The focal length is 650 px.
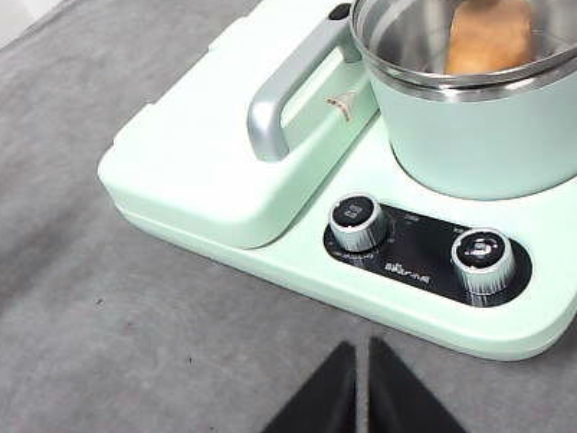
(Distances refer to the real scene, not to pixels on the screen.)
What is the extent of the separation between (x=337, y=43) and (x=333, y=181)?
0.10 metres

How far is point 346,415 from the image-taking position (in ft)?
0.33

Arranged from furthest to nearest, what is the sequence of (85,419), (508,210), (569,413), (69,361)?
1. (69,361)
2. (85,419)
3. (508,210)
4. (569,413)

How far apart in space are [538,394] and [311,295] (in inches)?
5.98

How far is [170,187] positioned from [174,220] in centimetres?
2.4

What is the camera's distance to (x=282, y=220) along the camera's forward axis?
0.43 m

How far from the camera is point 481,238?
1.162 ft

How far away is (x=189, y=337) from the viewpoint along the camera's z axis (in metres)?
0.48

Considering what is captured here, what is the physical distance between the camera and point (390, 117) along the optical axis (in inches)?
15.66

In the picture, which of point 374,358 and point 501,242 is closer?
point 374,358

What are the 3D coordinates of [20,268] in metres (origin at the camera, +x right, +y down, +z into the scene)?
(-0.230, 0.045, 0.594)

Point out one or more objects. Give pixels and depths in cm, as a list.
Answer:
- flat griddle cover (210, 137): 47.8 cm
- dark table (59, 353): 50.9 cm
- small steamer (507, 107): 33.6 cm
- lid (491, 0): 36.0 cm
- potato (488, 36): 37.0 cm

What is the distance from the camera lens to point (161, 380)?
0.46 metres

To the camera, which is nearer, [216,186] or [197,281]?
[216,186]

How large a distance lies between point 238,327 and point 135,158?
14.5cm

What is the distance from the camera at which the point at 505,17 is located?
36.9 cm

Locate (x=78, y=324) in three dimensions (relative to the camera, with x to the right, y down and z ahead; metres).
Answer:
(-0.161, 0.083, 0.524)

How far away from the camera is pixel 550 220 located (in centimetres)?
36.9
